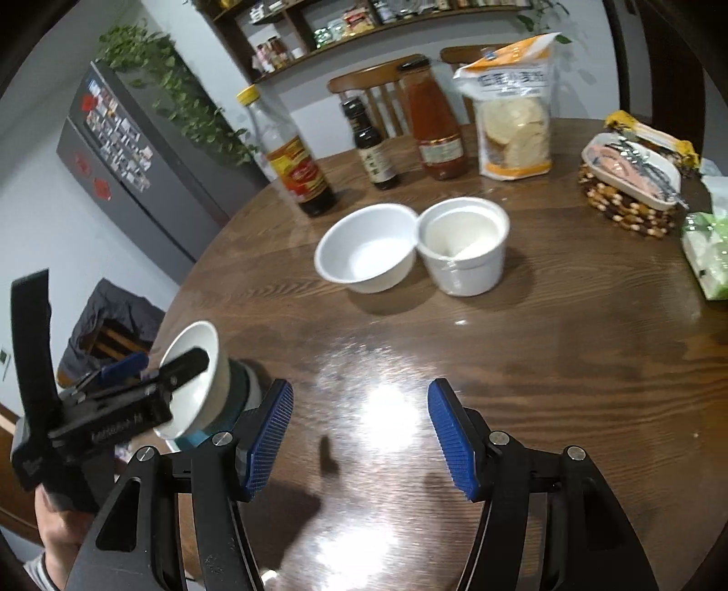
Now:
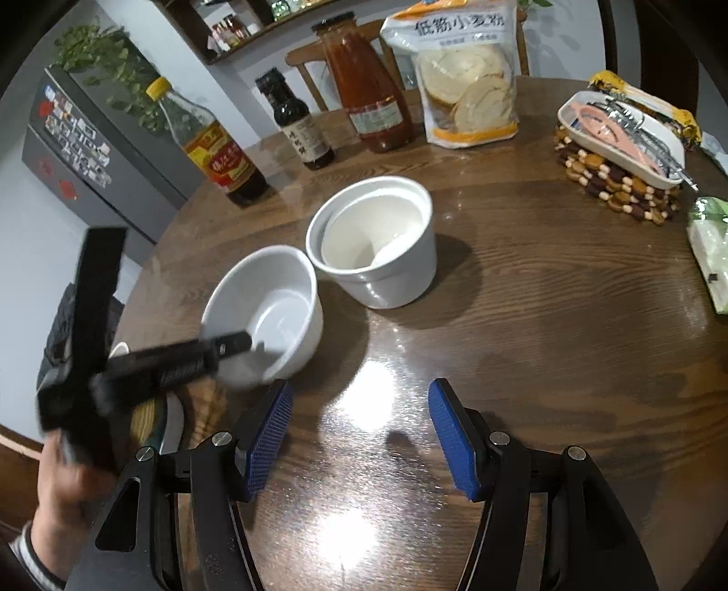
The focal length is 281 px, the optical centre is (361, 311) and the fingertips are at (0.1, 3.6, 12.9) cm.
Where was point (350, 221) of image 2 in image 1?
[438, 228]
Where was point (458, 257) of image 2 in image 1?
[516, 262]
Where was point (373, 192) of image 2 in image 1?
[456, 208]
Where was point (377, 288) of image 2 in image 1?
[461, 277]
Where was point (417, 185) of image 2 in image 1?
[493, 204]
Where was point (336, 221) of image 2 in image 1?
[431, 226]
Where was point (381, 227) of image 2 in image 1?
[458, 236]
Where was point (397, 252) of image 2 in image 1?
[483, 251]
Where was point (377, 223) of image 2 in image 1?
[455, 233]
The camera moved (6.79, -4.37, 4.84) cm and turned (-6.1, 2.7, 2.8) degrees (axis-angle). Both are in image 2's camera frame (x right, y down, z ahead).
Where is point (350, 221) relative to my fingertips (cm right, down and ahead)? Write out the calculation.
In image 1: (438, 228)
Lens distortion: too large to triangulate
Depth ≈ 20.3 cm
Right of the camera ≈ -0.8 cm
Down from the camera ≈ -6.8 cm
From the fingertips = (right, down, depth) − fingertips = (-0.8, -6.8, 20.3) − (0.1, 3.6, 12.9) = (-0.9, -10.4, 7.4) cm
If I closed now, would that point be between the fingertips? no
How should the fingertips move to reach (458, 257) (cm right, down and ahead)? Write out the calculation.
In image 1: (516, 262)
Lens distortion: too large to triangulate
Depth ≈ 20.6 cm
Right of the camera ≈ 7.5 cm
Down from the camera ≈ -4.1 cm
From the fingertips = (right, down, depth) − fingertips = (7.5, -4.1, 20.6) − (0.1, 3.6, 12.9) = (7.4, -7.7, 7.7) cm
If I closed now, would that point be between the fingertips? no
